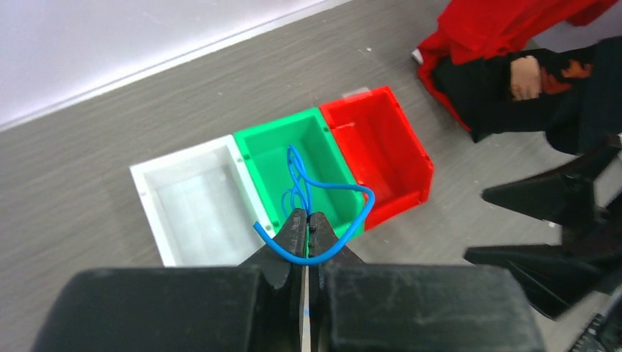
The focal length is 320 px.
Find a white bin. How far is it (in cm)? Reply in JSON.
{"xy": [195, 187], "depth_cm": 43.3}
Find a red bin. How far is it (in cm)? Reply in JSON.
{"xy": [385, 155], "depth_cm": 51.8}
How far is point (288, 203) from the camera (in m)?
0.455
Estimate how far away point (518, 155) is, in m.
0.592
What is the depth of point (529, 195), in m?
0.316
